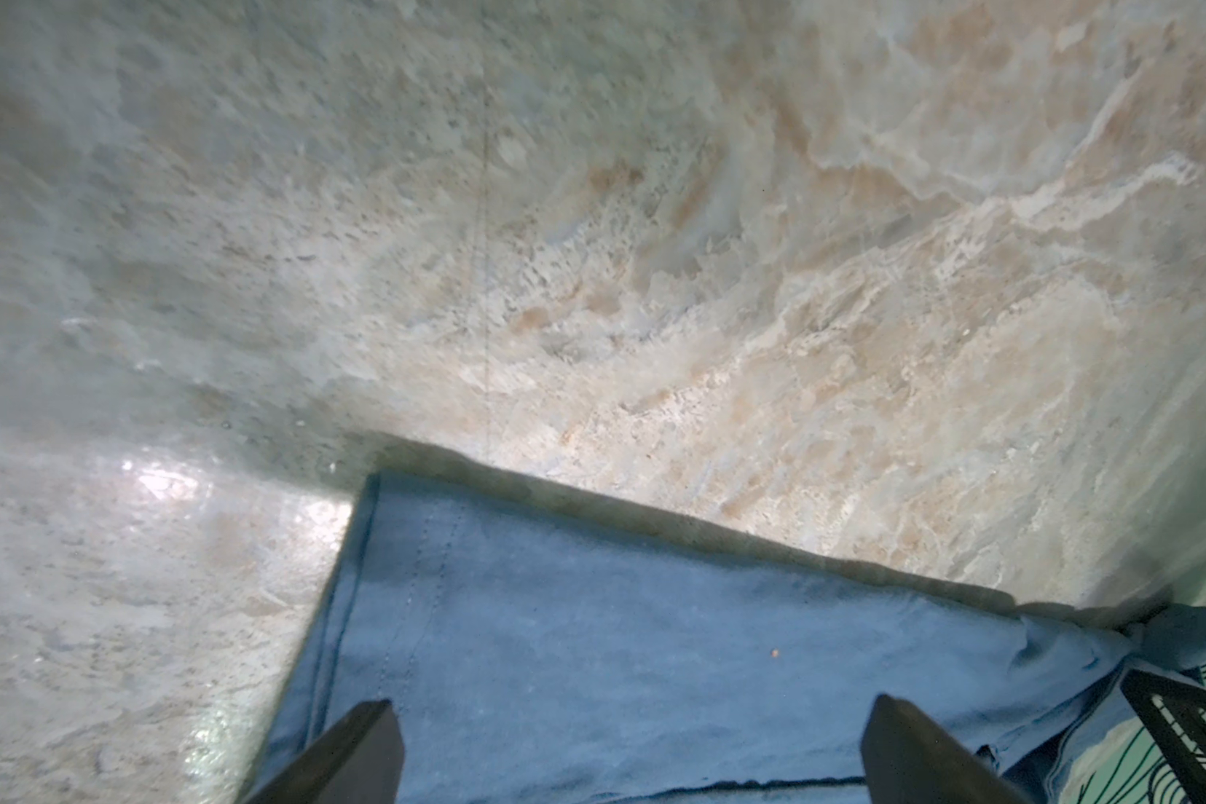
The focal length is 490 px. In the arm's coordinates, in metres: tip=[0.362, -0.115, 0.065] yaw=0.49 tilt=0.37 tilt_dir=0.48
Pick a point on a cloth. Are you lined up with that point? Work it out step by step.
Cloth: at (635, 690)
Going straight down, the gripper lands at: (565, 555)
Offset right in the picture ≈ 0.022 m
Offset up in the picture ≈ -0.066 m
Picture right, in the arm's axes = (cos(yaw), sin(yaw)) = (cos(0.49), sin(0.49)) = (0.882, 0.471)
Picture up, in the arm's axes = (-sin(yaw), cos(yaw)) = (-0.471, 0.882)
Move = offset right × picture right + offset up × picture up = 0.022 × (0.882, 0.471) + (-0.066) × (-0.471, 0.882) = (0.050, -0.048) m
New position = tip + move = (0.362, -0.115) + (0.050, -0.048) = (0.412, -0.163) m
Length of the move = √(0.050² + (-0.048)²) = 0.069 m
Lined up (within 0.02 m)? 0.069 ≥ 0.02, so no
